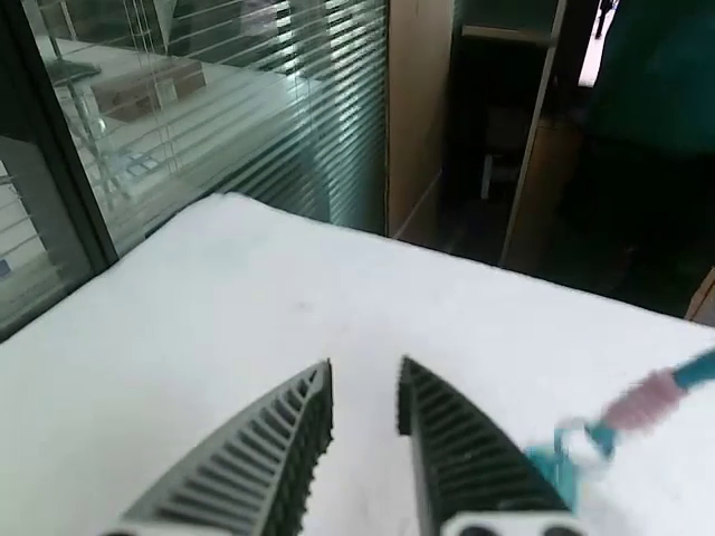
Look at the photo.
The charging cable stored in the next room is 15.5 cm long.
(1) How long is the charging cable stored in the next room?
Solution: The charging cable is 15.5 cm long.
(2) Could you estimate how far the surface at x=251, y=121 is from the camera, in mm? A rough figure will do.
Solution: 723 mm
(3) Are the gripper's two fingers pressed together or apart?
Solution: The two fingers are apart, with a gap between them.
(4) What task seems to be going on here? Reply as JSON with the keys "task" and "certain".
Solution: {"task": "moving a gripper over a white surface near a teal and pink object", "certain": false}
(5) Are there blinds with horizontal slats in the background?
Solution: Yes, there are.
